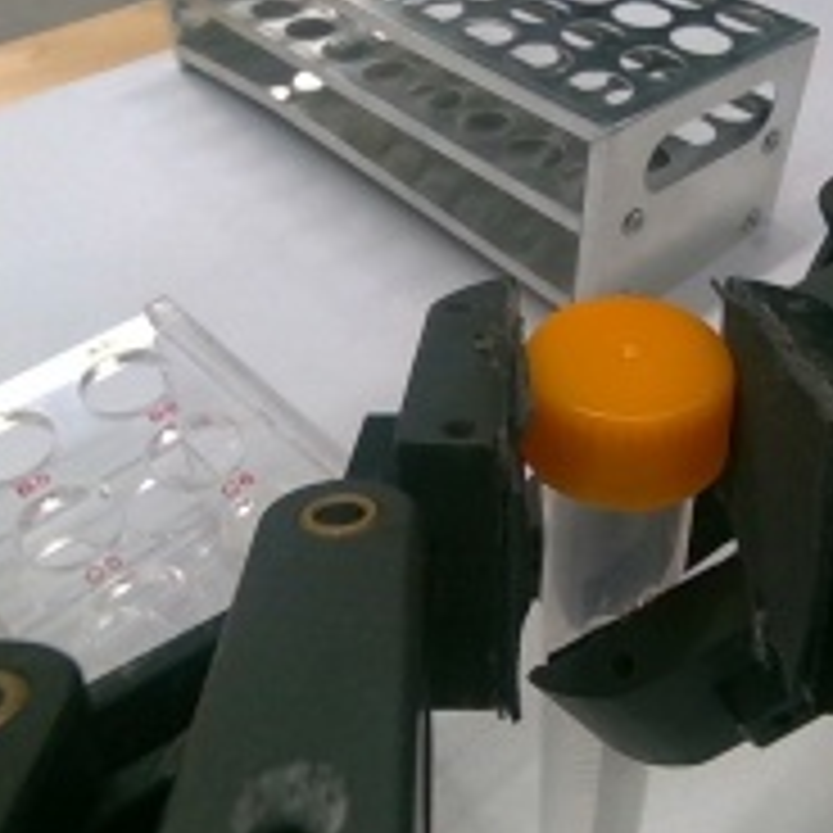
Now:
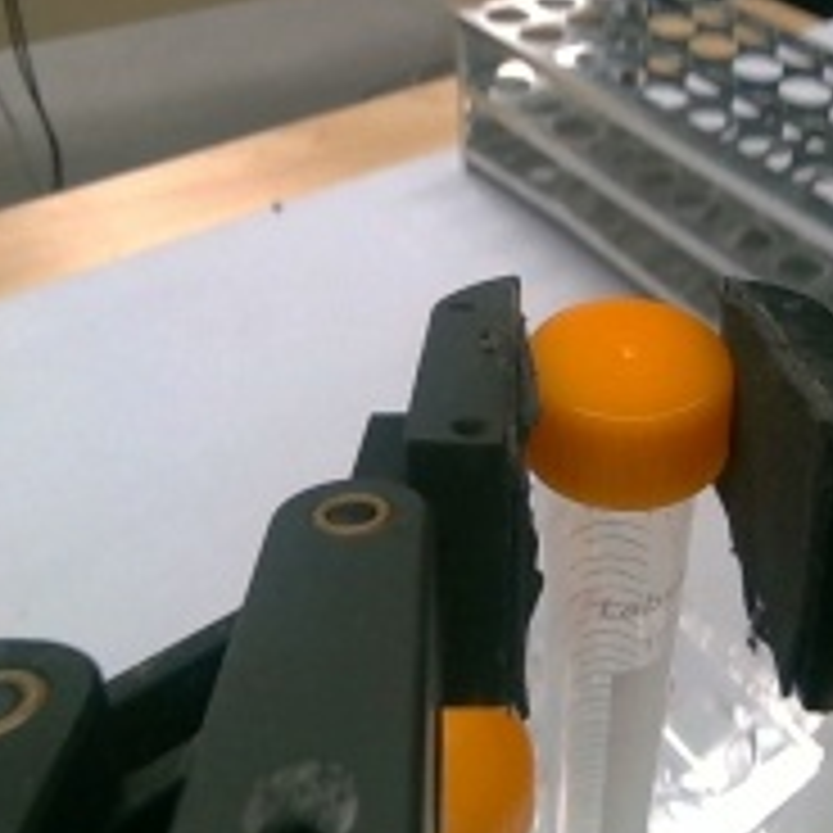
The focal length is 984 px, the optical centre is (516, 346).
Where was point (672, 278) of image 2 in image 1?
[376, 150]
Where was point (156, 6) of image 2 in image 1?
out of view
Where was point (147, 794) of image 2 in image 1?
on the gripper
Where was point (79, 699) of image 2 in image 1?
on the gripper
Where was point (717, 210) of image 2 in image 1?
[406, 73]
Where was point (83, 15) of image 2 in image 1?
out of view
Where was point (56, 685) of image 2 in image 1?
on the gripper
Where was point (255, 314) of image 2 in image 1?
out of view
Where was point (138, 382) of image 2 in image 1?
out of view
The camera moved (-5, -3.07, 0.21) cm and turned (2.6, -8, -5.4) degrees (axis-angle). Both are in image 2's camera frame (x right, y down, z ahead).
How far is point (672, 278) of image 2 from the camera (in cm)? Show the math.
Same point in image 1: (376, 150)
Lens distortion: small
With the camera's turn undone = (376, 150) rotated by (-2.6, 8, 5.4) degrees = (531, 192)
Disparity in x = 531 - 672 = -141 px
Pixels from centre = 531 - 516 = 15 px
Depth = (focal length × move right - pixels from centre × move ahead) / disparity = (984 × (-5) - 15 × 0.21) / (-141) = (-4920 - 3.15) / (-141) = -4923.15 / (-141) = 34.9 cm
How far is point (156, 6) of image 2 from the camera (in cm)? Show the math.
Same point in image 1: out of view, so can't triangulate
Depth ≈ 145.4 cm
